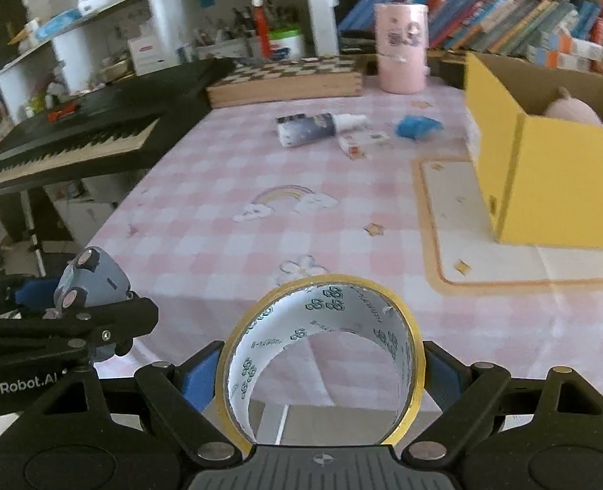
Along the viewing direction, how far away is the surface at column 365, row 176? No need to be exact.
15 inches

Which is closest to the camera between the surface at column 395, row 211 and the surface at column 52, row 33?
the surface at column 395, row 211

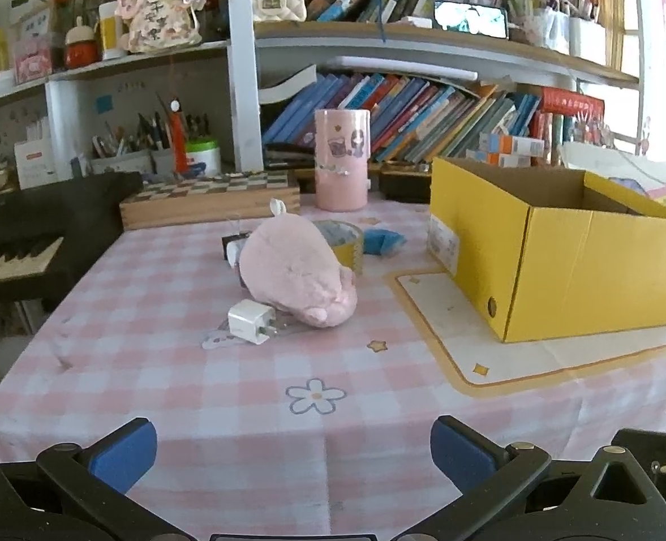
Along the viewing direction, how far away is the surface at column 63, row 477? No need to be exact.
3 inches

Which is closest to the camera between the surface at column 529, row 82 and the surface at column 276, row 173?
the surface at column 276, row 173

